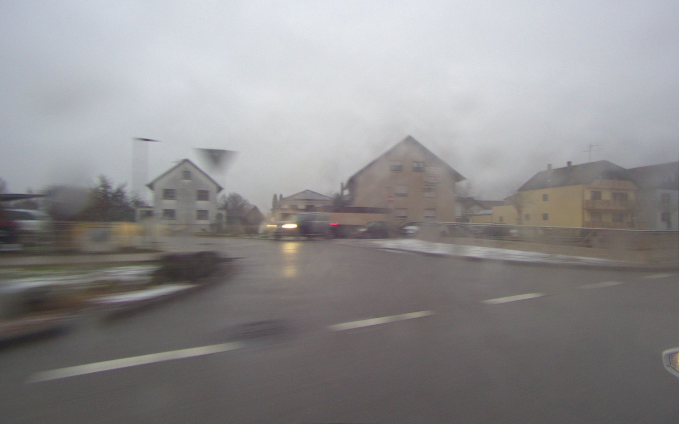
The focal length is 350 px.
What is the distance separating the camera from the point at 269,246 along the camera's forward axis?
14.5m

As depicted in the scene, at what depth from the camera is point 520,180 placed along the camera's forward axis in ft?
97.1

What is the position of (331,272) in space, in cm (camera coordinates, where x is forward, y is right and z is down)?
(830, -26, 134)

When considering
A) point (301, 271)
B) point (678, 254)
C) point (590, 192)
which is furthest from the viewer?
point (590, 192)

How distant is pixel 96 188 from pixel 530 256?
52.7ft

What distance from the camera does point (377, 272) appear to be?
8.63 metres

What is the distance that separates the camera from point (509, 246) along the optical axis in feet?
47.2

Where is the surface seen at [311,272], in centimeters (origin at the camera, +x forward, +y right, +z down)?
(844, -75, 134)

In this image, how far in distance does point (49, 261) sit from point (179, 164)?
43.7 meters

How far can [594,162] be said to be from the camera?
161 feet

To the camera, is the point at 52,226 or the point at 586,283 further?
the point at 52,226

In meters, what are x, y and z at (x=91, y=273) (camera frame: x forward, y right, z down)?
(7.47, -5.37, 1.21)

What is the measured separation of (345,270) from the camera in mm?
8683

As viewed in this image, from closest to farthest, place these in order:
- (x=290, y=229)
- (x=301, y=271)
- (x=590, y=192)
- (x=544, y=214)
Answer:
(x=301, y=271)
(x=290, y=229)
(x=590, y=192)
(x=544, y=214)

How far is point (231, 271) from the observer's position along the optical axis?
8292 millimetres

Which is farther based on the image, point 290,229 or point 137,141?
point 290,229

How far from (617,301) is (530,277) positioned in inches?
87.0

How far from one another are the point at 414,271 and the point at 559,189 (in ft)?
168

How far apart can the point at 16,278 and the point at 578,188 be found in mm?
55672

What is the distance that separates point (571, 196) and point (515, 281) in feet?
163

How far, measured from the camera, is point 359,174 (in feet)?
135

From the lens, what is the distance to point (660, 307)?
5867mm

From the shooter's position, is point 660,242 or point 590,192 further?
point 590,192
